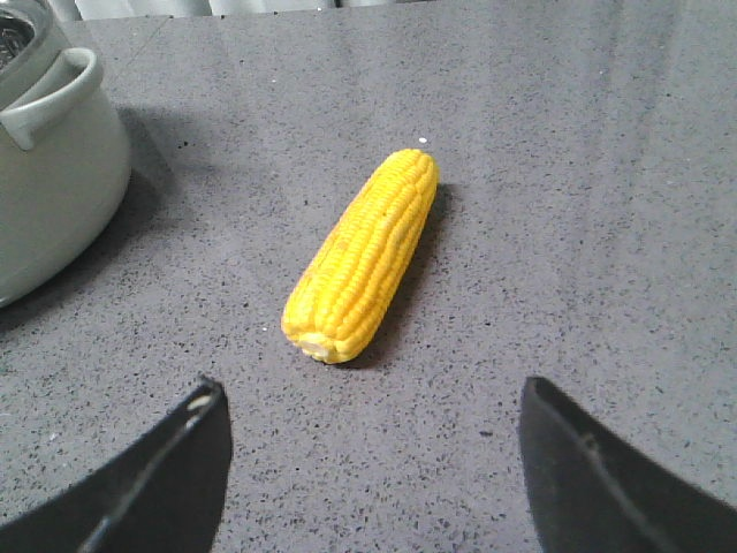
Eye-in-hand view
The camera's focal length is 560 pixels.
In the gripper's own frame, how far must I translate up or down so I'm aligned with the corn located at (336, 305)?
1.9 inches down.

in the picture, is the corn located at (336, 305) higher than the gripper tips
Yes.

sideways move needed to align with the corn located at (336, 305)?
0.7 inches left.

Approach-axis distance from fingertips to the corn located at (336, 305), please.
6.4 inches.

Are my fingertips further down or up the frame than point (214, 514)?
Up.

